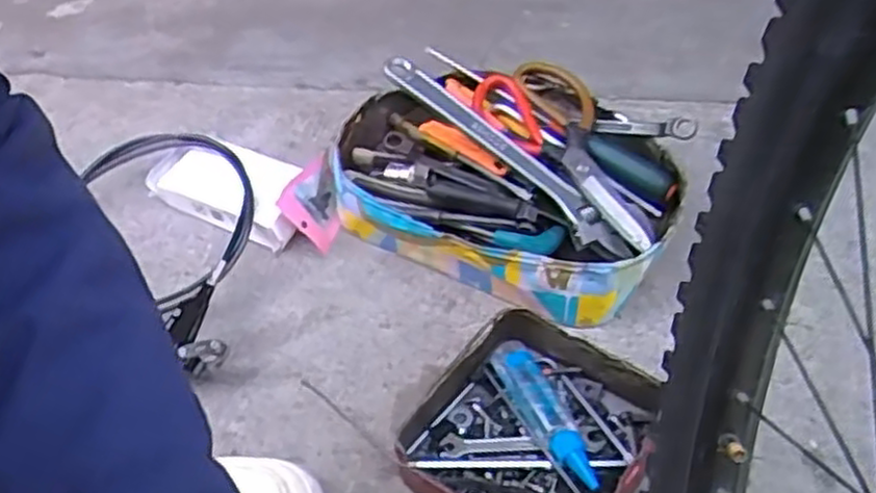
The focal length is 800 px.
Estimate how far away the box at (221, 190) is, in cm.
78.7
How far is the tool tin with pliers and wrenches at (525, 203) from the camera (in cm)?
74.9
